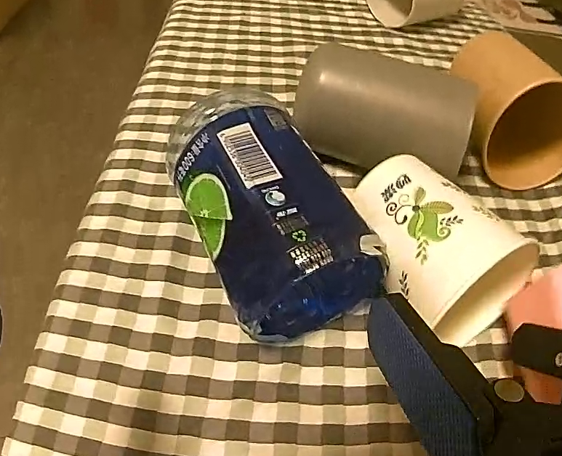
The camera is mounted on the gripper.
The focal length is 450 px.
The depth of pixel (38,180) exceeds that of pixel (228,388) by 72.3 cm.
The depth of pixel (358,125) exceeds that of pixel (243,224) by 6.7 cm.
The distance from the camera to pixel (531,253) is 18.0 cm.
The distance between the lens and pixel (235,391) is 18.6 cm.
The camera sees pixel (65,302) at a depth of 20.1 cm.
